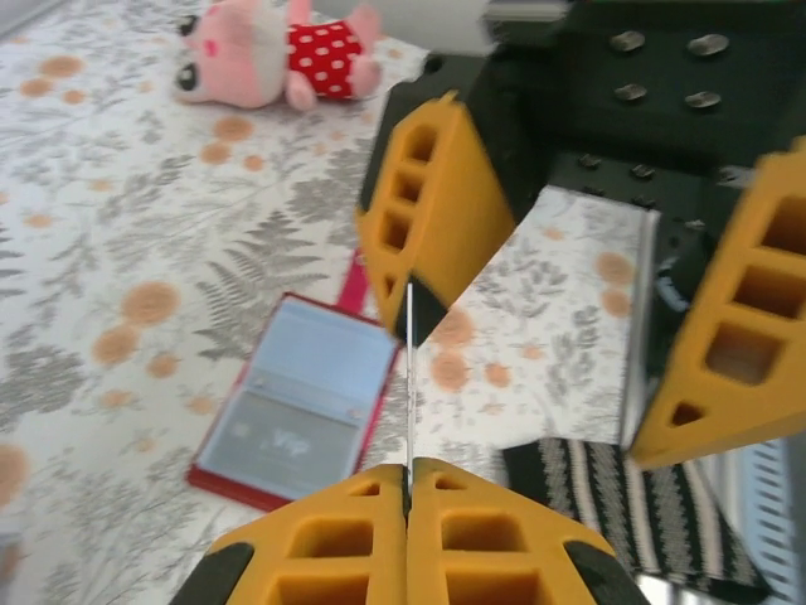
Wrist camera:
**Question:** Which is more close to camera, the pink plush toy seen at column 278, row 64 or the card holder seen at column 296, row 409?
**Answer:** the card holder

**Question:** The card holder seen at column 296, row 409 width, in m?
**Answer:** 0.102 m

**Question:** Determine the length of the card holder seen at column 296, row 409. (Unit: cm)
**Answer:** 15.2 cm

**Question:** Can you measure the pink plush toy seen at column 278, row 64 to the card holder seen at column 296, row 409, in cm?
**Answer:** 34.9 cm

